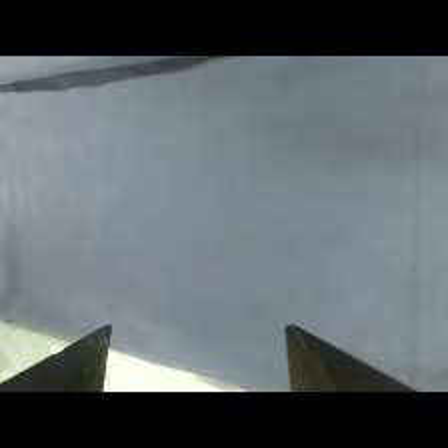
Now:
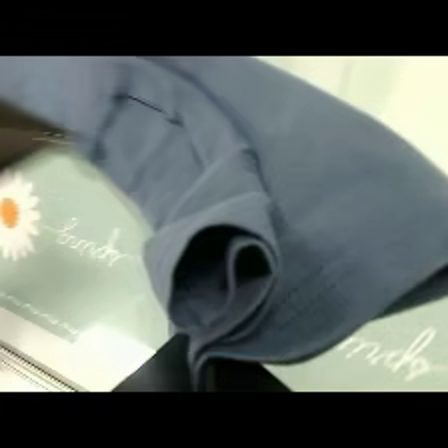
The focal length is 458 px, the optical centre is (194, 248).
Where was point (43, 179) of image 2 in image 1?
out of view
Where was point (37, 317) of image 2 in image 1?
out of view
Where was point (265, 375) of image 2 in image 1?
on the gripper
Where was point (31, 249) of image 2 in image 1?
out of view
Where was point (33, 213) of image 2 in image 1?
out of view
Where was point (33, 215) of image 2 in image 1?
out of view
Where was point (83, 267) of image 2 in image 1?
out of view
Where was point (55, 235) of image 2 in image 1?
out of view
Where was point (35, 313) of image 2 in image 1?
out of view
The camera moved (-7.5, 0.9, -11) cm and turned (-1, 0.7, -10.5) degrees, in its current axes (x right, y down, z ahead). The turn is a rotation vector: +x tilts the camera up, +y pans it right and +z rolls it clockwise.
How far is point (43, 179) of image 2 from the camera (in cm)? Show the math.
Same point in image 1: out of view, so can't triangulate
Depth ~ 55.7 cm
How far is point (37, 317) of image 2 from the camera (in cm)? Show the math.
Same point in image 1: out of view, so can't triangulate
Depth ~ 60.3 cm
